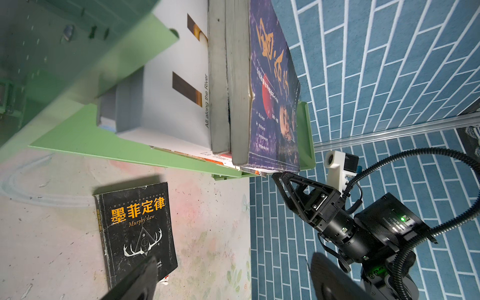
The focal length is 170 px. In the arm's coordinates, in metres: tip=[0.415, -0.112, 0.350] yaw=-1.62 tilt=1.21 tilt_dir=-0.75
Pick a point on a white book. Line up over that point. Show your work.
White book: pixel (179, 85)
Where the gripper would land: (36, 241)
Error right in the image ~ -0.035 m, ignoring height (the point only appears right of the landing spot because of the viewpoint)
Error up in the image ~ 0.095 m
Image right, in the arm's axes = (cos(yaw), sin(yaw)) = (cos(-1.62), sin(-1.62)) = (-0.049, -0.999)
Image up, in the arm's axes = (-sin(yaw), cos(yaw)) = (0.999, -0.049)
Move = error right * image right + error up * image up = -0.035 * (-0.049, -0.999) + 0.095 * (0.999, -0.049) = (0.097, 0.030) m
Target = tip + move = (0.415, -0.112) + (0.097, 0.030) = (0.512, -0.082) m
Length of the move = sqrt(0.097**2 + 0.030**2) = 0.102 m
Lined up before moving (within 0.02 m)? 0.102 >= 0.02, so no
